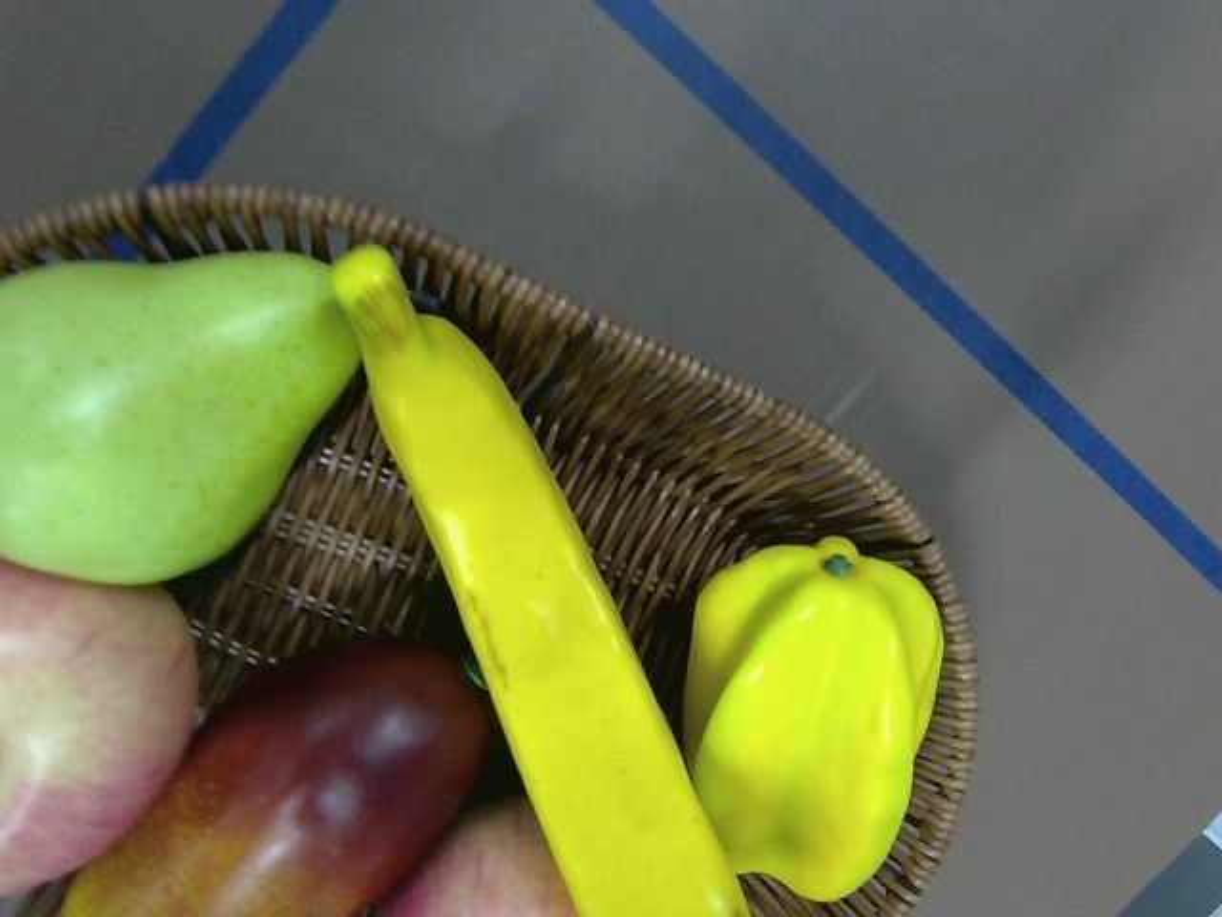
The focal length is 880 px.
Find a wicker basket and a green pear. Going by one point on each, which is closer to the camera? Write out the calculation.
Wicker basket: at (684, 469), depth ≈ 24.7 cm
Green pear: at (167, 390), depth ≈ 17.0 cm
Comparison: 17.0 < 24.7
Closer: green pear
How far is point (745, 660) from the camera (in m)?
0.205
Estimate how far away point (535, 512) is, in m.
0.192
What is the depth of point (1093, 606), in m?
0.291
